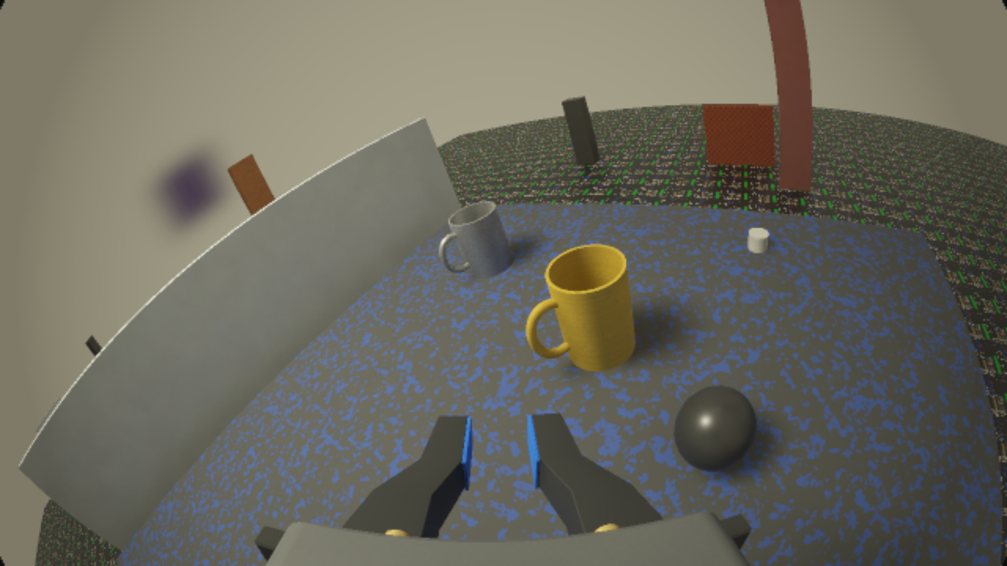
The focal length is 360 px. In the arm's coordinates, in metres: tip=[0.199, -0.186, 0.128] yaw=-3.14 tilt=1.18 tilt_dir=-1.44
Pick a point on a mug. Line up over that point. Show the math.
Mug: pixel (589, 313)
Spot straight below the gripper: (581, 548)
Error right in the picture: about 0.048 m
Error up in the picture: about 0.173 m
Picture right, in the arm's axes = (cos(yaw), sin(yaw)) = (cos(-3.14), sin(-3.14)) = (-1.000, -0.002)
Picture up, in the arm's axes = (-sin(yaw), cos(yaw)) = (0.002, -1.000)
Move = error right * picture right + error up * picture up = 0.048 * (-1.000, -0.002) + 0.173 * (0.002, -1.000) = (-0.048, -0.173) m
Target = tip + move = (0.199, -0.186) + (-0.048, -0.173) = (0.151, -0.359) m
Length of the move = sqrt((-0.048)^2 + (-0.173)^2) = 0.180 m
Lined up to begin with (within 0.02 m)? 0.180 >= 0.02, so no
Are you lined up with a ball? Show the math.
Ball: pixel (715, 428)
Spot straight below the gripper: (581, 548)
Error right in the picture: about 0.110 m
Error up in the picture: about 0.042 m
Picture right, in the arm's axes = (cos(yaw), sin(yaw)) = (cos(-3.14), sin(-3.14)) = (-1.000, -0.002)
Picture up, in the arm's axes = (-sin(yaw), cos(yaw)) = (0.002, -1.000)
Move = error right * picture right + error up * picture up = 0.110 * (-1.000, -0.002) + 0.042 * (0.002, -1.000) = (-0.110, -0.042) m
Target = tip + move = (0.199, -0.186) + (-0.110, -0.042) = (0.089, -0.228) m
Length of the move = sqrt((-0.110)^2 + (-0.042)^2) = 0.118 m
Lined up (within 0.02 m)? 0.118 >= 0.02, so no
